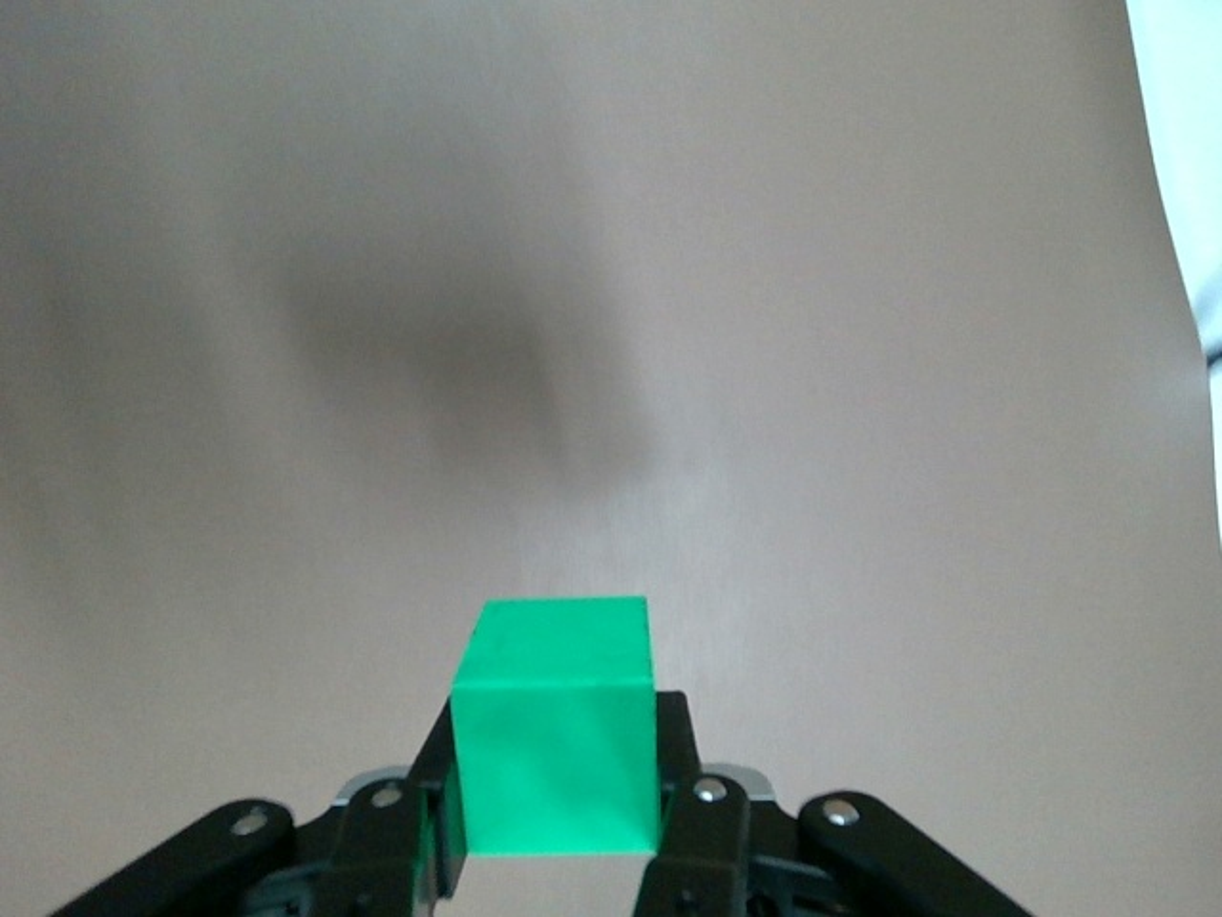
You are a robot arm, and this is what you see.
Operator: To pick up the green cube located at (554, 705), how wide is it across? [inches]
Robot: 1.3 in
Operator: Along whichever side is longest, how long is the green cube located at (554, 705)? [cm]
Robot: 4.8 cm
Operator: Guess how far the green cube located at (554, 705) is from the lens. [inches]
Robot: 4.9 in
